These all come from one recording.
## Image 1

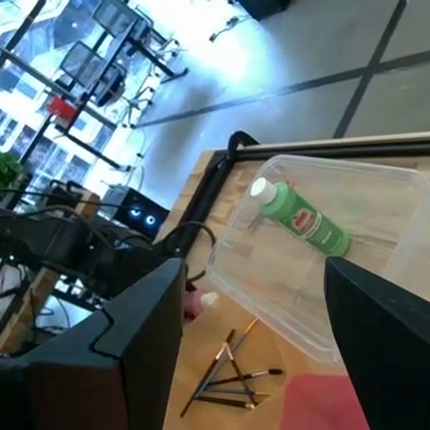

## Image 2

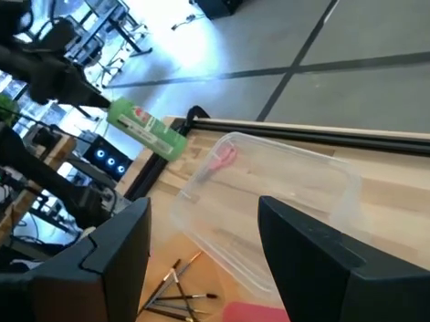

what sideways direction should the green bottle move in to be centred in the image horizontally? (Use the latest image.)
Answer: right
